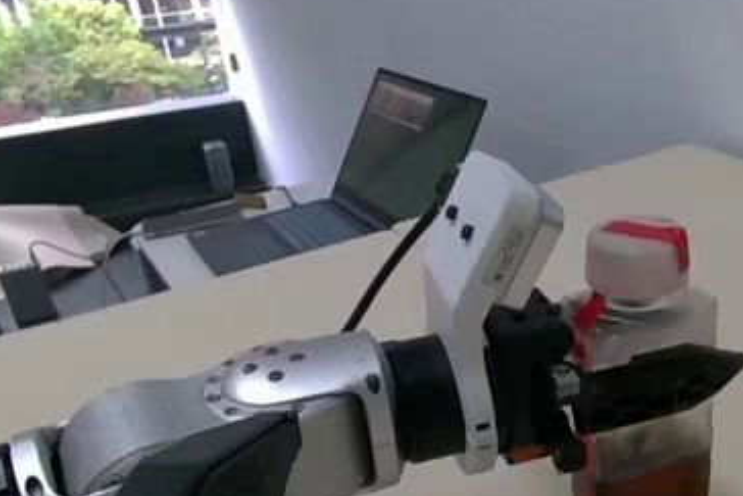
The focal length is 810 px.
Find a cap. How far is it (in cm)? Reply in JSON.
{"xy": [635, 258], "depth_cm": 30.0}
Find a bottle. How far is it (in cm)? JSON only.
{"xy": [646, 482], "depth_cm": 33.5}
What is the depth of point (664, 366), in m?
0.30
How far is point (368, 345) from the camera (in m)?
0.30
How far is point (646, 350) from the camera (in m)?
0.31
